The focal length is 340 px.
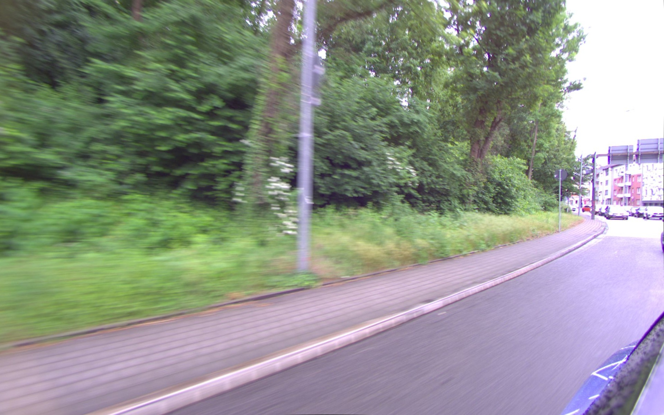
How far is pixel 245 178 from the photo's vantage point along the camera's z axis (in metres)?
8.07

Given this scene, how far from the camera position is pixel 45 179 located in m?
7.69

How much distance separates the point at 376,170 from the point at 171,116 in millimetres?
6365

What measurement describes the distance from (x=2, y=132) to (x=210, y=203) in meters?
4.33

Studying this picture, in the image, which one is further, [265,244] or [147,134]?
[147,134]

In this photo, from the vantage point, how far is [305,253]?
6.73 m

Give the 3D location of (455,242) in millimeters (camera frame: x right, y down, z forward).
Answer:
(3469, 1013, 9335)

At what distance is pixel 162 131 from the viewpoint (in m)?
7.78

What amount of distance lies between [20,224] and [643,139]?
149 feet

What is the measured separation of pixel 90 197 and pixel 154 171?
274 centimetres

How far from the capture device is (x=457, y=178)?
59.0 feet

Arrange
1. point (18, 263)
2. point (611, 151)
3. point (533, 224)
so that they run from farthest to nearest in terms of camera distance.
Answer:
1. point (611, 151)
2. point (533, 224)
3. point (18, 263)

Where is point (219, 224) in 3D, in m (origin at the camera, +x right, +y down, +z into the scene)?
(-2.60, 0.48, 8.22)

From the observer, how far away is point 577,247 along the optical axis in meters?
12.3

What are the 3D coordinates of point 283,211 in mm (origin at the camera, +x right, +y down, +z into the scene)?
(-990, 175, 7708)

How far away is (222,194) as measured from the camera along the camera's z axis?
839 cm

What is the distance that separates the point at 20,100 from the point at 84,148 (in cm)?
156

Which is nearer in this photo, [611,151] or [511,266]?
[511,266]

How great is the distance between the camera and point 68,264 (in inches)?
165

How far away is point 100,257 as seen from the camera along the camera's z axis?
515 centimetres

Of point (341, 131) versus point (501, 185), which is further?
point (501, 185)

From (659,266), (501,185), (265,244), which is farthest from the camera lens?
(501,185)

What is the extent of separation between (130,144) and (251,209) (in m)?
4.16
